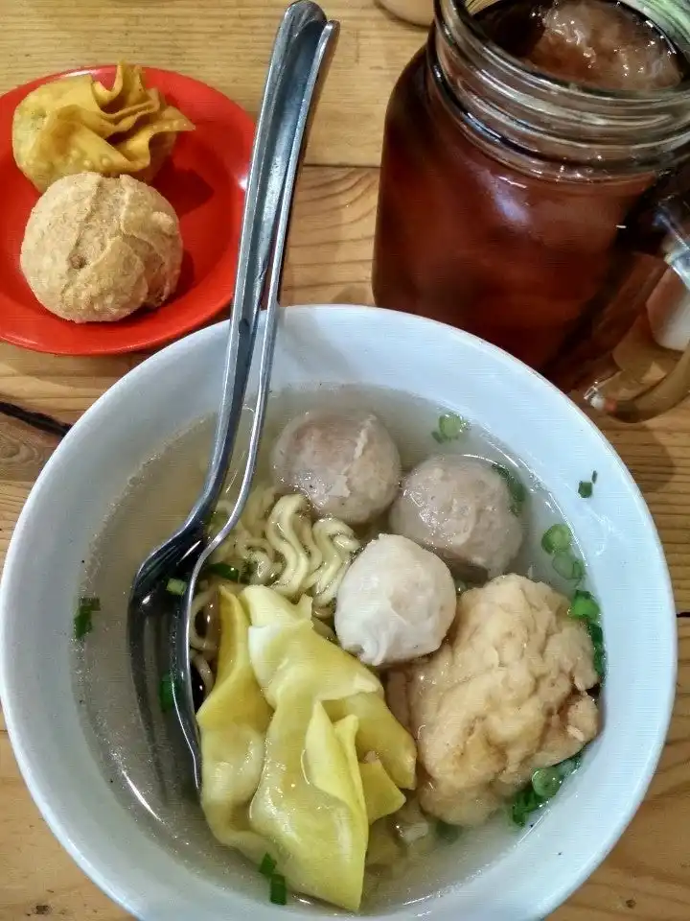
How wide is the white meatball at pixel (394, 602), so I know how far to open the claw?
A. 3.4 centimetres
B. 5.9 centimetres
A
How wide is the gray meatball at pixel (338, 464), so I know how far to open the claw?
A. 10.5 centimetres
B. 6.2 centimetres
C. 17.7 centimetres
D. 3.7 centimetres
D
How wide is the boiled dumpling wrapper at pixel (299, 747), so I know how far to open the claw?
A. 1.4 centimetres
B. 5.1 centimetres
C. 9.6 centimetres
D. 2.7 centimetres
B
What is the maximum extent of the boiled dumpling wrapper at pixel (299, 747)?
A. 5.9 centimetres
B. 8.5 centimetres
B
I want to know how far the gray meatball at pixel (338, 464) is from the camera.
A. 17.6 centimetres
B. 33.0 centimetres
B
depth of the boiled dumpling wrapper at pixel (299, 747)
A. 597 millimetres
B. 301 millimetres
B
